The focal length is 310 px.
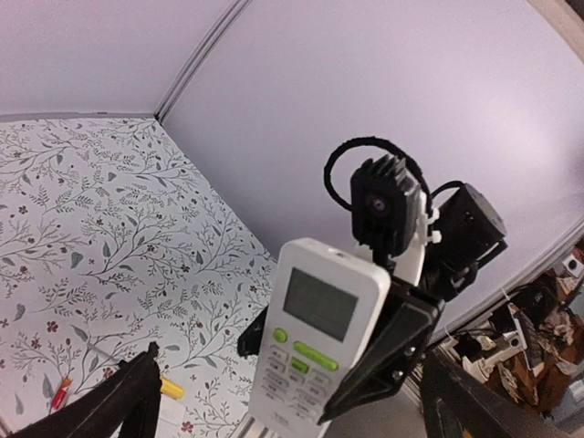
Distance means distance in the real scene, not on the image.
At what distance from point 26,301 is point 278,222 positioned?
0.620 m

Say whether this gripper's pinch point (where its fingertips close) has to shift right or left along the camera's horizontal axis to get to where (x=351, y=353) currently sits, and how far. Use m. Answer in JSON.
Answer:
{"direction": "right", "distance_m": 0.029}

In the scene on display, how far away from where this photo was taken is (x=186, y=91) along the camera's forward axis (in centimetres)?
85.8

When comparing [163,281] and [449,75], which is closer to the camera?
[163,281]

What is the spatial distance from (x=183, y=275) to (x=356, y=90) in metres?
0.552

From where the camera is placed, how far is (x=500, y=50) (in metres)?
0.530

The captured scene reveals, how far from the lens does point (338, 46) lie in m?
0.674

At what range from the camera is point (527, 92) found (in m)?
0.526

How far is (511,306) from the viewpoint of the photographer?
0.605 meters

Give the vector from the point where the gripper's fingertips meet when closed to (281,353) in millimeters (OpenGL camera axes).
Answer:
(-5, -24, -66)

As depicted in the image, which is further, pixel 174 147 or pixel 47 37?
pixel 174 147

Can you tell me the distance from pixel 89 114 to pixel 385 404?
3.384 feet

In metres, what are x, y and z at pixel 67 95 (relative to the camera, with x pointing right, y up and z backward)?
(-0.509, 0.274, -0.551)

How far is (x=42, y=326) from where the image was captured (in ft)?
0.977

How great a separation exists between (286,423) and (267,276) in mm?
557

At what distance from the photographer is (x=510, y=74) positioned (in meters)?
0.534

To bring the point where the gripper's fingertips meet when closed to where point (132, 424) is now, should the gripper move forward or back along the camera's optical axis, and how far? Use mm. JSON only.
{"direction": "back", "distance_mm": 18}

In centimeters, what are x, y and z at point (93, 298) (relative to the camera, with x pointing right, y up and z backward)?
(-28.7, -12.2, -38.4)

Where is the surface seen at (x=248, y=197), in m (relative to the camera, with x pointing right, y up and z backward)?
(-0.112, 0.048, -0.843)

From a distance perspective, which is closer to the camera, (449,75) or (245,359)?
(245,359)

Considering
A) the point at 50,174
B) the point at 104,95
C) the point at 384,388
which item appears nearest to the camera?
the point at 384,388

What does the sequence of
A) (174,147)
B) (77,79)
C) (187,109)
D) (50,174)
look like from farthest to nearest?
(187,109) → (174,147) → (77,79) → (50,174)

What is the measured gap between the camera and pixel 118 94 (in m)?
0.688

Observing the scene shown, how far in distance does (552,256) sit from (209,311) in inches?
31.04

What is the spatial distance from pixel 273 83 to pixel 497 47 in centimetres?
56.5

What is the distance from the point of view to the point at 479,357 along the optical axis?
1.098m

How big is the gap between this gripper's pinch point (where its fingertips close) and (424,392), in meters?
0.047
